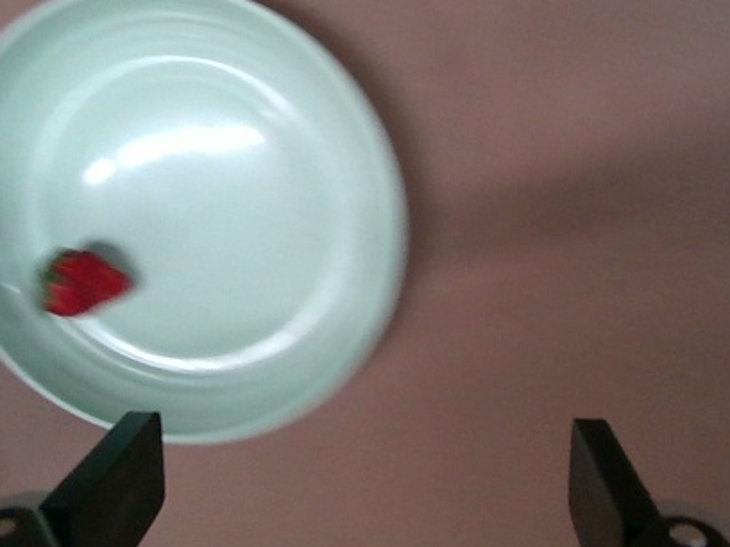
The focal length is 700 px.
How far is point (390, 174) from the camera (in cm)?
28.1
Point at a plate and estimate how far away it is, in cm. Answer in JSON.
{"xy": [161, 124], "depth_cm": 30.3}
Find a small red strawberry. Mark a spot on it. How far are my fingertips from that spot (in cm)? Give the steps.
Where the fingertips would meet: at (368, 457), depth ≈ 16.4 cm
Small red strawberry: at (77, 281), depth ≈ 29.6 cm
Ahead = object depth − fingertip depth = 29.6 − 16.4 = 13.2 cm
Right of the fingertips ≈ -13.3 cm
Down from the fingertips ≈ -2.5 cm
Straight-line distance = √(ahead² + right² + down²) = √(13.2² + (-13.3)² + (-2.5)²) = 18.9 cm
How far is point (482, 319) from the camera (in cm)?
31.5
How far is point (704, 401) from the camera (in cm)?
31.6
